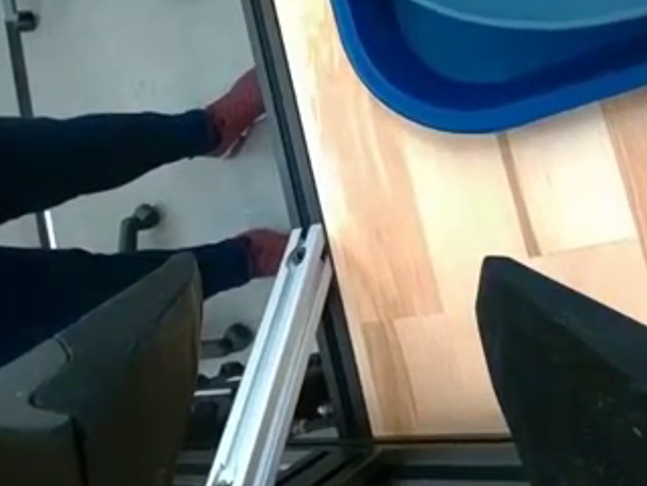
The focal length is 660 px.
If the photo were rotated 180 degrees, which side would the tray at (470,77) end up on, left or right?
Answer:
Left
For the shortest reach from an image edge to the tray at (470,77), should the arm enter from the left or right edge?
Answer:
Right
